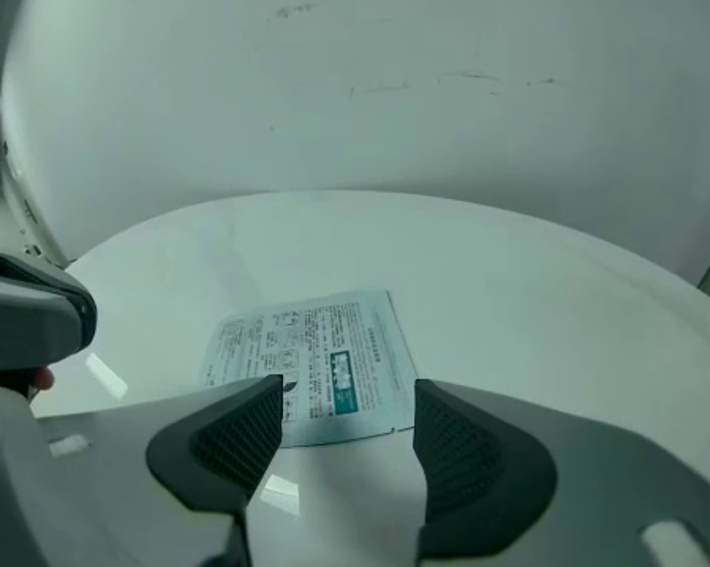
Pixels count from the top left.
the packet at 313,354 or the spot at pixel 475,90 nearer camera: The packet at 313,354.
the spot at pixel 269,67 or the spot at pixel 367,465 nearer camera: The spot at pixel 367,465.
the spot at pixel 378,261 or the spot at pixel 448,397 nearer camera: The spot at pixel 448,397.
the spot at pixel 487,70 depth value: 22.7 cm.
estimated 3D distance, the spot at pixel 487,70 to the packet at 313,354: 39.9 cm.
